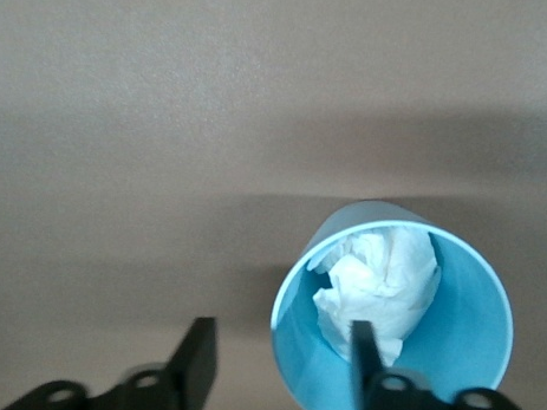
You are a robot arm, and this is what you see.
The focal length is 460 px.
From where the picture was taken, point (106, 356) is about 25.7 centimetres away.
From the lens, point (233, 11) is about 21.0 centimetres away.
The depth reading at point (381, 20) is 20.3 centimetres.
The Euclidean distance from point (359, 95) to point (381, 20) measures 3.5 centimetres.
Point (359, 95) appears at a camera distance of 21.1 centimetres.
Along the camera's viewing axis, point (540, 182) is 20.9 centimetres out.
